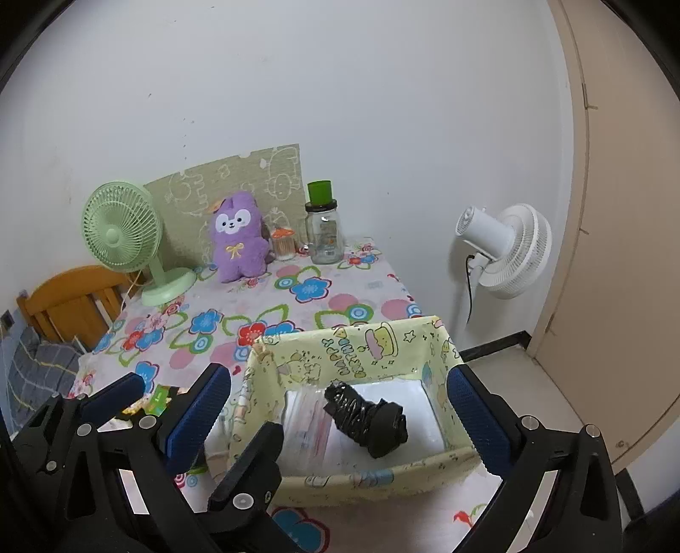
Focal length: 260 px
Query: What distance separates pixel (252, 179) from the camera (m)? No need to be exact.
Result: 0.62 m
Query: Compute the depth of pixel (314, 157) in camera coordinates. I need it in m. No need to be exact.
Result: 0.61 m
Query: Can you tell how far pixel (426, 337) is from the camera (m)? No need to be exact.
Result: 0.27 m
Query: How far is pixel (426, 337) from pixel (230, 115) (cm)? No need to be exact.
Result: 66 cm
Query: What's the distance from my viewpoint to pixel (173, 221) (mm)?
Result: 625 mm
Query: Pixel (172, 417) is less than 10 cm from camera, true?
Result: yes
